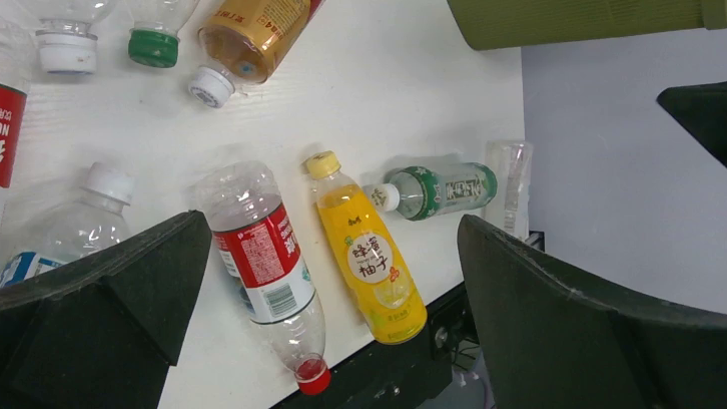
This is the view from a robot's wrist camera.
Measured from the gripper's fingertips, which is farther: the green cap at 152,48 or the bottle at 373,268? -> The bottle
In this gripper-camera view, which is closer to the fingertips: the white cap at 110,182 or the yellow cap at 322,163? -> The white cap
